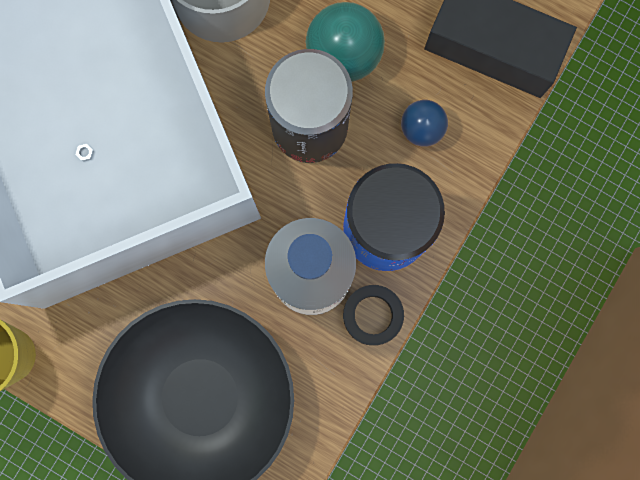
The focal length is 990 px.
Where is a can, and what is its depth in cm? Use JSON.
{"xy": [309, 104], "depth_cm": 73.9}
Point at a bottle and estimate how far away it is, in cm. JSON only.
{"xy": [310, 265], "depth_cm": 66.2}
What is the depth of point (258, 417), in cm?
82.4
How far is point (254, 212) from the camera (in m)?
0.81
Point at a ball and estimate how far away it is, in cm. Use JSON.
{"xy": [424, 123], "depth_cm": 82.2}
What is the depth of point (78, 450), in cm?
175.8
